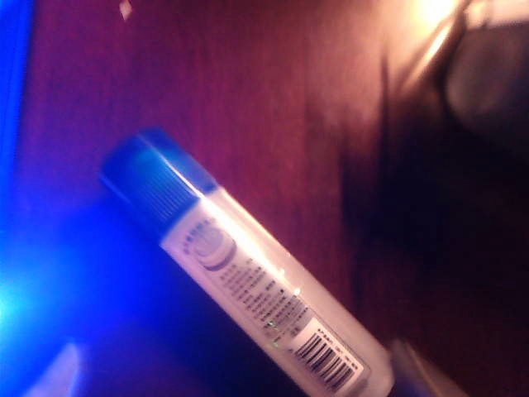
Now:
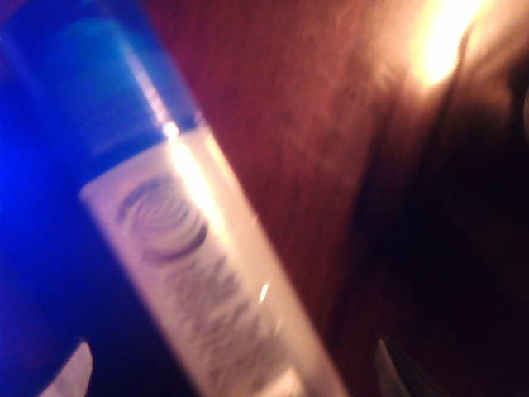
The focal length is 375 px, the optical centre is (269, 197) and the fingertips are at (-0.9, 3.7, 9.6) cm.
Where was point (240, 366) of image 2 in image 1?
[281, 321]
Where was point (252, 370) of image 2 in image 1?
[288, 321]
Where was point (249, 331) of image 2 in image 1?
[279, 296]
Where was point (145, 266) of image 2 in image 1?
[207, 275]
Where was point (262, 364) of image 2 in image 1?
[293, 316]
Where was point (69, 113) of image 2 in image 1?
[142, 203]
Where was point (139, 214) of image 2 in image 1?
[195, 246]
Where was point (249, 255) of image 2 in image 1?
[267, 253]
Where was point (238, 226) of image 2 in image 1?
[256, 238]
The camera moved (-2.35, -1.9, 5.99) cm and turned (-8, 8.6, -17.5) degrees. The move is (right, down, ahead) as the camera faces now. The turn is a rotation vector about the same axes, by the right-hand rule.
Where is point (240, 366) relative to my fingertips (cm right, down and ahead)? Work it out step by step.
Match in image 1: (281, 321)
Lens distortion: small
With the camera's turn undone = (281, 321) rotated by (8, -8.6, 17.5) degrees = (196, 257)
Shift in y = 257 - 366 = -109 px
Pixels from centre = 257 - 197 = 60 px
Depth = (focal length * move down - pixels from centre * move ahead) / shift = (375 * (-1.9) - 60 * 5.99) / (-109) = (-712.5 - 359.4) / (-109) = -1071.9 / (-109) = 9.8 cm
Right of the camera = (x - centre x) * depth / focal length = (240 - 269) * 9.8 / 375 = -0.8 cm
Down from the camera = (y - centre y) * depth / focal length = (366 - 197) * 9.8 / 375 = 4.4 cm
From the fingertips = (right, down, depth) - fingertips = (-0.8, 4.4, 9.8) - (-0.9, 3.7, 9.6) = (0.1, 0.7, 0.2) cm
Between the fingers? yes
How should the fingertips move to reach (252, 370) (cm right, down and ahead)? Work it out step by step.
Match in image 1: (288, 321)
Lens distortion: small
With the camera's turn undone = (288, 321) rotated by (8, -8.6, 17.5) degrees = (203, 258)
Shift in y = 258 - 370 = -112 px
Pixels from centre = 258 - 197 = 61 px
Depth = (focal length * move down - pixels from centre * move ahead) / shift = (375 * (-1.9) - 61 * 5.99) / (-112) = (-712.5 - 365.39) / (-112) = -1077.89 / (-112) = 9.6 cm
Right of the camera = (x - centre x) * depth / focal length = (252 - 269) * 9.6 / 375 = -0.4 cm
Down from the camera = (y - centre y) * depth / focal length = (370 - 197) * 9.6 / 375 = 4.4 cm
From the fingertips = (right, down, depth) - fingertips = (-0.4, 4.4, 9.6) - (-0.9, 3.7, 9.6) = (0.5, 0.7, 0.0) cm
Between the fingers? yes
